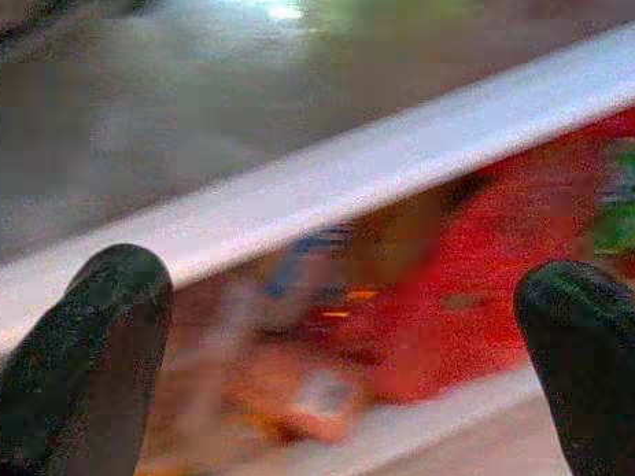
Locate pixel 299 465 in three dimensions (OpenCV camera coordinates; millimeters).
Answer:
(-11, 142, 345)

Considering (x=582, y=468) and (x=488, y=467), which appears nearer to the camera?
(x=582, y=468)

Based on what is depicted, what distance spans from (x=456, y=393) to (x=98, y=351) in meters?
0.312

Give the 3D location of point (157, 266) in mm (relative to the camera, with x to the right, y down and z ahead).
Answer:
(-28, 5, 96)

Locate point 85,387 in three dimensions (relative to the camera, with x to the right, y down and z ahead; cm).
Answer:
(-2.7, 1.7, 6.3)

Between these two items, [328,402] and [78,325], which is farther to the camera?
[328,402]

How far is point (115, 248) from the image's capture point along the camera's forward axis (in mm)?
97

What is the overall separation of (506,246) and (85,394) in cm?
26.8

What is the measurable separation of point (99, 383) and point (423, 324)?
0.925 ft

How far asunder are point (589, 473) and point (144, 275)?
0.075 metres

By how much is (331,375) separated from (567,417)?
10.27 inches

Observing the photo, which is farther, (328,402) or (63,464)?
(328,402)

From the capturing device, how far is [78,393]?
62 millimetres

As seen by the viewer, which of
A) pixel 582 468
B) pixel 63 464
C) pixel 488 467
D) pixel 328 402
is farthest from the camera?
pixel 488 467

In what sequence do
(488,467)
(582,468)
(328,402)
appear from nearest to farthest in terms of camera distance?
(582,468) < (328,402) < (488,467)

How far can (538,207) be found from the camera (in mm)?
296

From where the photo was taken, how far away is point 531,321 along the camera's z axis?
3.78 inches

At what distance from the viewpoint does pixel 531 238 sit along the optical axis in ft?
0.974

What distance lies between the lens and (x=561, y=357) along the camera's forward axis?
0.286 ft

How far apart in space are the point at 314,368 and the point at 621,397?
0.274 m

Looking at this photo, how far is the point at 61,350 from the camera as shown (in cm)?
6.6

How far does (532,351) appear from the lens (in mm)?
98

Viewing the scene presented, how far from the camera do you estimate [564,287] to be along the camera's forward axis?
8.8cm
